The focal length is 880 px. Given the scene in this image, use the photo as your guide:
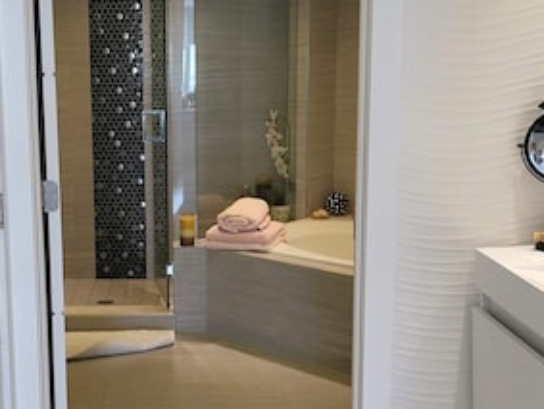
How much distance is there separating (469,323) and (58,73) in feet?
11.1

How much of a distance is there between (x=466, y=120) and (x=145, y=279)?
3.32 metres

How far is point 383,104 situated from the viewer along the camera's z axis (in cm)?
236

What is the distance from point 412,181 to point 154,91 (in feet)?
9.84

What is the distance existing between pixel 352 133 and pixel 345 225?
1.74 feet

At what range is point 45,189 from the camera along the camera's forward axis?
2419 millimetres

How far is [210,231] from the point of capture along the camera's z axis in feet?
15.0

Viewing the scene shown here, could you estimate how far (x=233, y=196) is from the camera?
5.10 metres

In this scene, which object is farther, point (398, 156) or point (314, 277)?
point (314, 277)

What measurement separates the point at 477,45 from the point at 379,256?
1.99ft

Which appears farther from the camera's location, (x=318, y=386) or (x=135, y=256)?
(x=135, y=256)

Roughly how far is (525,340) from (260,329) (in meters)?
2.29

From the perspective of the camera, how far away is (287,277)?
4241mm

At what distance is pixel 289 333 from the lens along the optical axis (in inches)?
167

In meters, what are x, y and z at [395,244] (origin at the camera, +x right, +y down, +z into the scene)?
(0.33, 0.11, 2.44)

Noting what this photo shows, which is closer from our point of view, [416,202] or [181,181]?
[416,202]

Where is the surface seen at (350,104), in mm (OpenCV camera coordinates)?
(433, -560, 5041)

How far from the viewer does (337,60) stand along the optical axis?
5064 millimetres

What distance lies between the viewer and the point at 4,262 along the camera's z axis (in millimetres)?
2312

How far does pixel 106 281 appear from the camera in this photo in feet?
17.4

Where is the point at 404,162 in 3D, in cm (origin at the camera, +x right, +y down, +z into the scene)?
(35, -11, 239)

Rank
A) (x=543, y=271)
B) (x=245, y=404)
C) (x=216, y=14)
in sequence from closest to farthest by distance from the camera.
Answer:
1. (x=543, y=271)
2. (x=245, y=404)
3. (x=216, y=14)

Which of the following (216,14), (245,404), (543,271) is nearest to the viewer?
(543,271)
